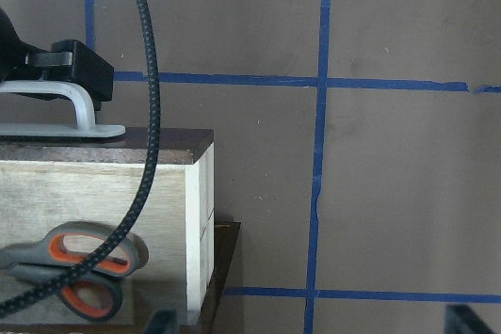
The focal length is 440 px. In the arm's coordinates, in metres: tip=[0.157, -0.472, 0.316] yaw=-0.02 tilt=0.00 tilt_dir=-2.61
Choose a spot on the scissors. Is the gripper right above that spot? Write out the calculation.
Scissors: at (95, 297)
Spot straight below the gripper: (290, 179)
Gap right in the image ≈ -0.156 m
Gap up in the image ≈ -0.065 m
Image right, in the arm's axes = (cos(yaw), sin(yaw)) = (cos(-0.02), sin(-0.02)) = (1.000, -0.020)
Image up, in the arm's axes = (-sin(yaw), cos(yaw)) = (0.020, 1.000)
Move = gap right × image right + gap up × image up = -0.156 × (1.000, -0.020) + (-0.065) × (0.020, 1.000) = (-0.157, -0.062) m
Target = tip + move = (0.157, -0.472) + (-0.157, -0.062) = (0.000, -0.534) m
Distance to move = √((-0.157)² + (-0.062)²) = 0.169 m
Lined up (within 0.02 m)? 0.169 ≥ 0.02, so no
